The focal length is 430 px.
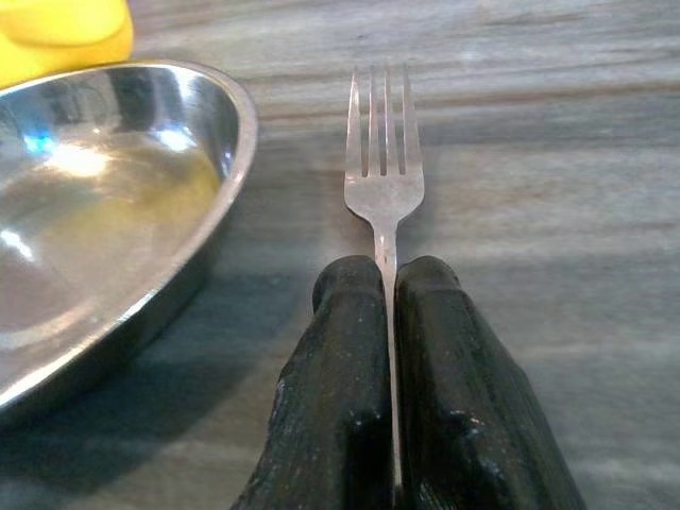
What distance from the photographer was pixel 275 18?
0.252m

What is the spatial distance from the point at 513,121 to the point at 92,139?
15.3 cm

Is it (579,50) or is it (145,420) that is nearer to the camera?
(145,420)

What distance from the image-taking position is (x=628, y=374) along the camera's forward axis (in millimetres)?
84

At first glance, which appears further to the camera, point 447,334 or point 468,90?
point 468,90

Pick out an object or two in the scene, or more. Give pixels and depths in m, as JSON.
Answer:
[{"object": "metal fork", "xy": [385, 196], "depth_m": 0.129}]

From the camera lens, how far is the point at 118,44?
171mm

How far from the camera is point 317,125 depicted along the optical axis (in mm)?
161

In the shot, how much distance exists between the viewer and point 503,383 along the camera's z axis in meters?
0.061

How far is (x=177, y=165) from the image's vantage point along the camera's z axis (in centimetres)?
15.3

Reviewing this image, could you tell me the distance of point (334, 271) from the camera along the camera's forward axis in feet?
0.326

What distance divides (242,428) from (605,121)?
0.462ft

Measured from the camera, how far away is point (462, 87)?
166mm

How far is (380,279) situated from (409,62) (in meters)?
0.128

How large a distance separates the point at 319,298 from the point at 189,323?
35 mm

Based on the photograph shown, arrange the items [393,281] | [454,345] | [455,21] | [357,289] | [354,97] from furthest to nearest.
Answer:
[455,21] > [354,97] > [393,281] > [357,289] > [454,345]

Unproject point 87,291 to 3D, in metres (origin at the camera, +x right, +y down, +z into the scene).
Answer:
(-0.071, 0.013, 0.122)

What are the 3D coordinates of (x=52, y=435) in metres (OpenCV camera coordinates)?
(-0.062, 0.040, 0.093)
